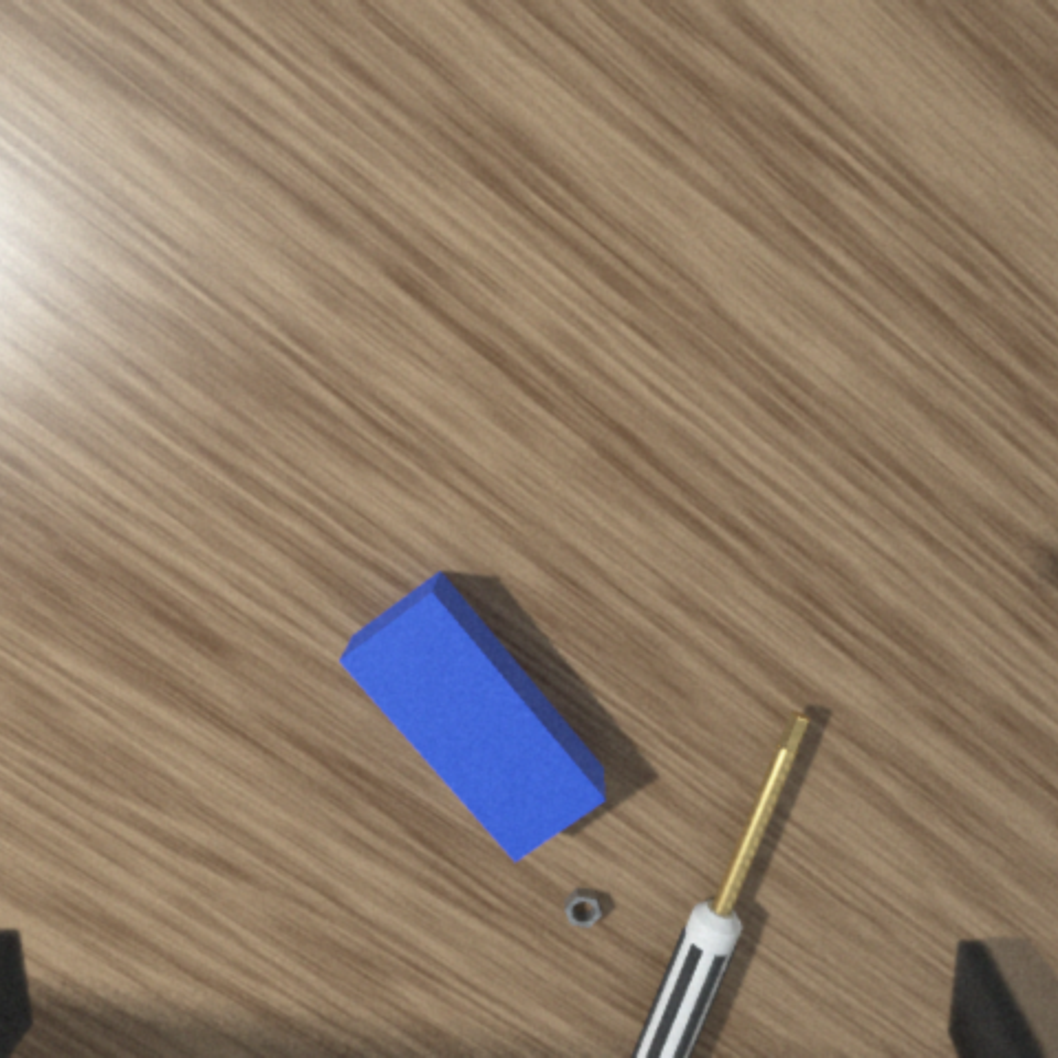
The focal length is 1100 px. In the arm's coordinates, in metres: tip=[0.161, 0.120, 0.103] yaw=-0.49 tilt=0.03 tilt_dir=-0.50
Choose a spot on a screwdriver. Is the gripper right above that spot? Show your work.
Screwdriver: pixel (715, 924)
Spot straight below the gripper: (538, 500)
Gap right in the image ≈ 0.051 m
Gap up in the image ≈ -0.120 m
Image right, in the arm's axes = (cos(yaw), sin(yaw)) = (cos(-0.49), sin(-0.49)) = (0.882, -0.471)
Image up, in the arm's axes = (-sin(yaw), cos(yaw)) = (0.471, 0.882)
Move = gap right * image right + gap up * image up = 0.051 * (0.882, -0.471) + (-0.120) * (0.471, 0.882) = (-0.012, -0.130) m
Goal = tip + move = (0.161, 0.120) + (-0.012, -0.130) = (0.149, -0.010) m
Length of the move = sqrt((-0.012)^2 + (-0.130)^2) = 0.131 m
Lined up (within 0.02 m)? 0.131 >= 0.02, so no
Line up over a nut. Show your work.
Nut: pixel (587, 915)
Spot straight below the gripper: (538, 500)
Gap right in the image ≈ 0.014 m
Gap up in the image ≈ -0.125 m
Image right, in the arm's axes = (cos(yaw), sin(yaw)) = (cos(-0.49), sin(-0.49)) = (0.882, -0.471)
Image up, in the arm's axes = (-sin(yaw), cos(yaw)) = (0.471, 0.882)
Move = gap right * image right + gap up * image up = 0.014 * (0.882, -0.471) + (-0.125) * (0.471, 0.882) = (-0.047, -0.117) m
Goal = tip + move = (0.161, 0.120) + (-0.047, -0.117) = (0.114, 0.003) m
Length of the move = sqrt((-0.047)^2 + (-0.117)^2) = 0.126 m
Already lined up (within 0.02 m)? 0.126 >= 0.02, so no
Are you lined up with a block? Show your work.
Block: pixel (474, 717)
Spot straight below the gripper: (538, 500)
Gap right in the image ≈ -0.016 m
Gap up in the image ≈ -0.054 m
Image right, in the arm's axes = (cos(yaw), sin(yaw)) = (cos(-0.49), sin(-0.49)) = (0.882, -0.471)
Image up, in the arm's axes = (-sin(yaw), cos(yaw)) = (0.471, 0.882)
Move = gap right * image right + gap up * image up = -0.016 * (0.882, -0.471) + (-0.054) * (0.471, 0.882) = (-0.040, -0.040) m
Goal = tip + move = (0.161, 0.120) + (-0.040, -0.040) = (0.121, 0.080) m
Length of the move = sqrt((-0.040)^2 + (-0.040)^2) = 0.057 m
Lined up (within 0.02 m)? 0.057 >= 0.02, so no
